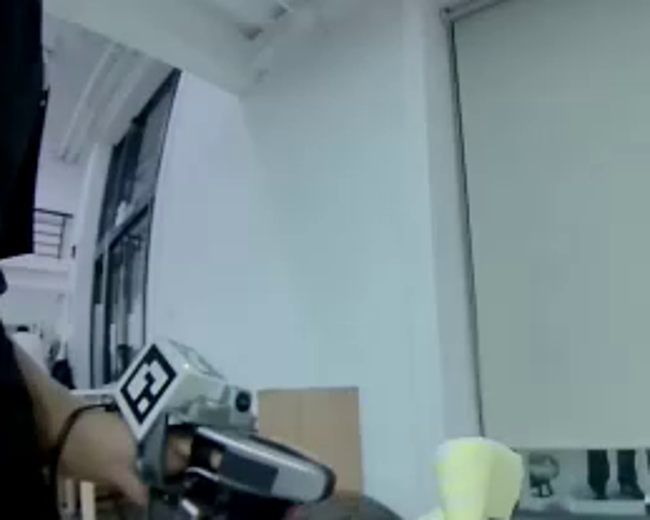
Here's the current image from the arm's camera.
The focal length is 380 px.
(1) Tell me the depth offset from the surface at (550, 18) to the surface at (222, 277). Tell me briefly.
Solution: 2.8 feet more distance.
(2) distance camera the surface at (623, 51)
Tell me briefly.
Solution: Close to 3.2 feet.
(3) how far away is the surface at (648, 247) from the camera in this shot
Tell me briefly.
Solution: It's roughly 2.6 feet from the lens.
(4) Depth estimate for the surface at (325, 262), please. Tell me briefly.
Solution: Estimated at 4.9 feet.
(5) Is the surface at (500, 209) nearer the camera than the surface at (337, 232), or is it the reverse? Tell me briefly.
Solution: The surface at (500, 209), I think.
